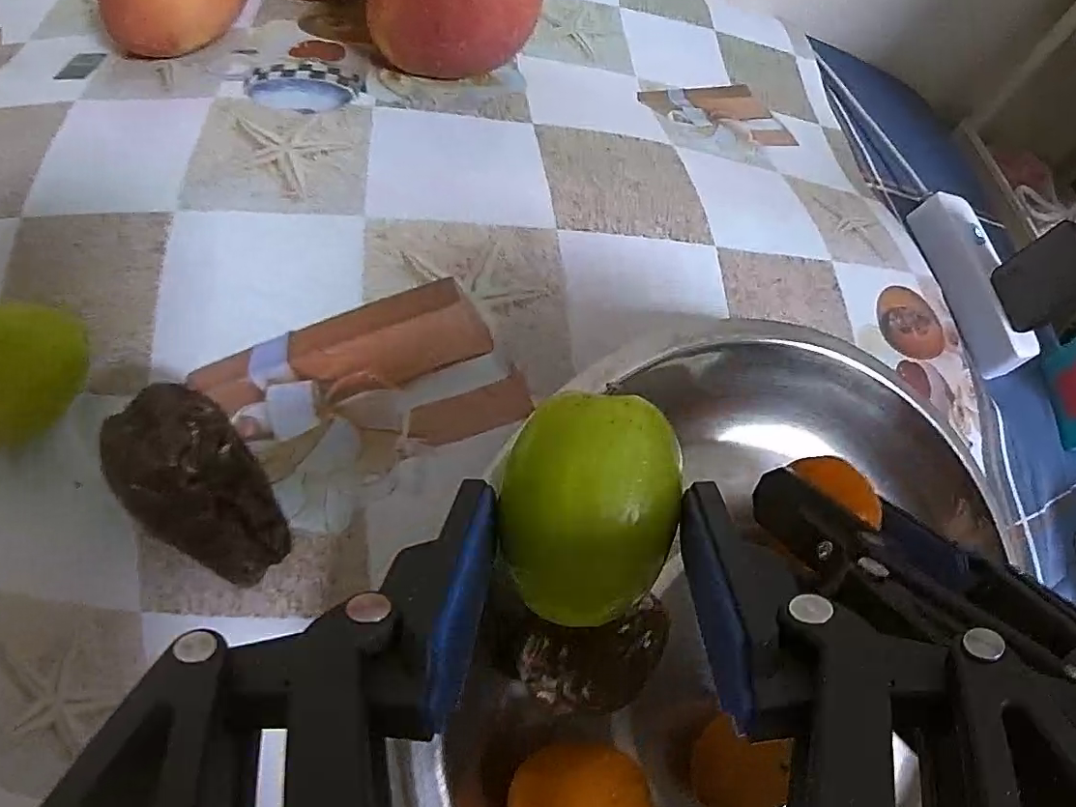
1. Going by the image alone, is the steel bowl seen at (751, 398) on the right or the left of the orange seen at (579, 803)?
right
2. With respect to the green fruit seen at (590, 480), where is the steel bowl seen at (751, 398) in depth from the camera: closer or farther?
farther
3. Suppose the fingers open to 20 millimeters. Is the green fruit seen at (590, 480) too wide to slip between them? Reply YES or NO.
YES
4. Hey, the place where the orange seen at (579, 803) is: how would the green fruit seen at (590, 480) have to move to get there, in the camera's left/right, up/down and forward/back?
left by 2 millimeters, down by 81 millimeters, forward by 1 millimeter
